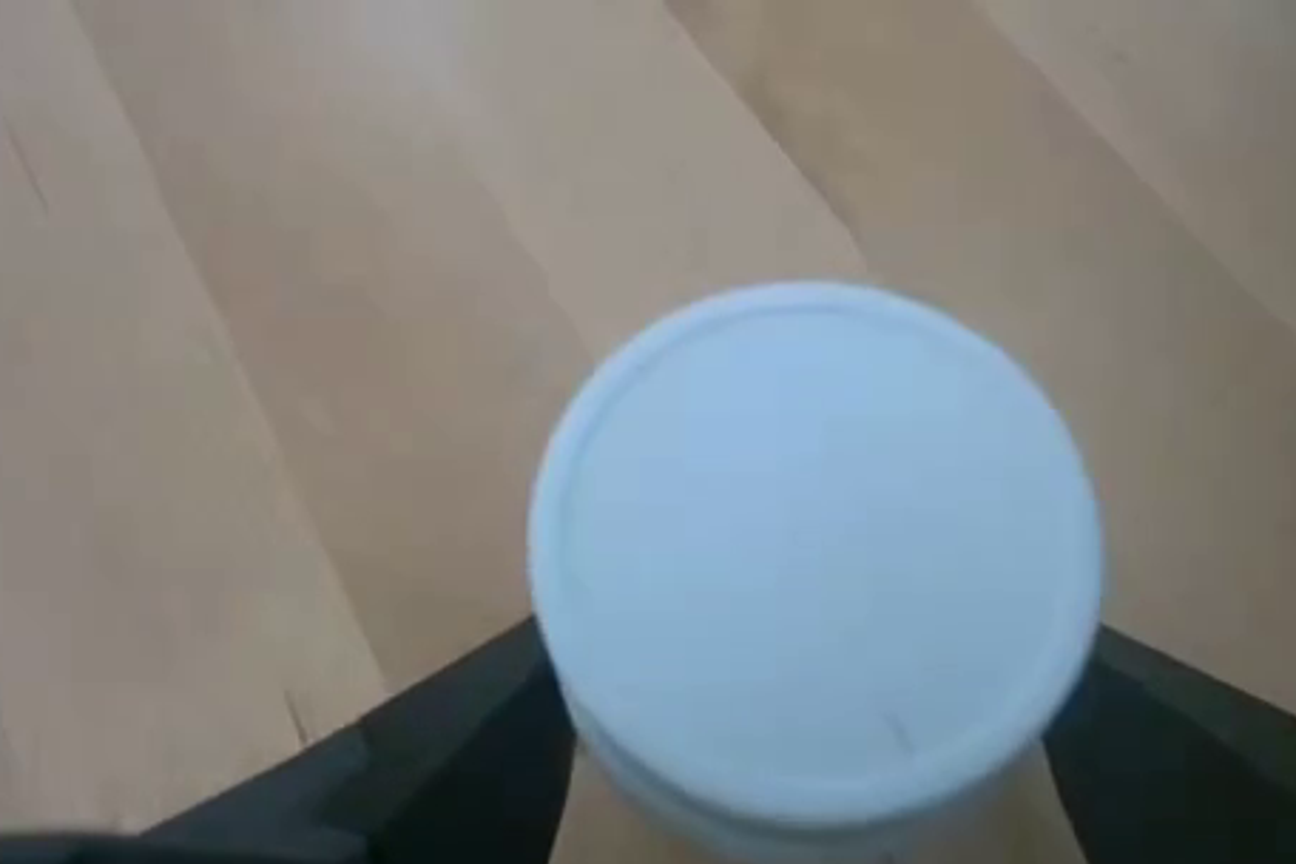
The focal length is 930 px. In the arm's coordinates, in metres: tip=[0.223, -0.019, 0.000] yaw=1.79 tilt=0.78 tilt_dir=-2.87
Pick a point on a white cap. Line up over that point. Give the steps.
White cap: at (817, 535)
Spot straight below the gripper: (817, 664)
Offset right in the picture ≈ -0.001 m
Offset up in the picture ≈ 0.001 m
Picture right, in the arm's axes = (cos(yaw), sin(yaw)) = (cos(1.79), sin(1.79)) = (-0.217, 0.976)
Picture up, in the arm's axes = (-sin(yaw), cos(yaw)) = (-0.976, -0.217)
Move = offset right × picture right + offset up × picture up = -0.001 × (-0.217, 0.976) + 0.001 × (-0.976, -0.217) = (-0.001, -0.001) m
New position = tip + move = (0.223, -0.019) + (-0.001, -0.001) = (0.222, -0.020) m
Distance to move = √((-0.001)² + (-0.001)²) = 0.001 m
Lined up before moving (within 0.02 m)? 0.001 < 0.02, so yes
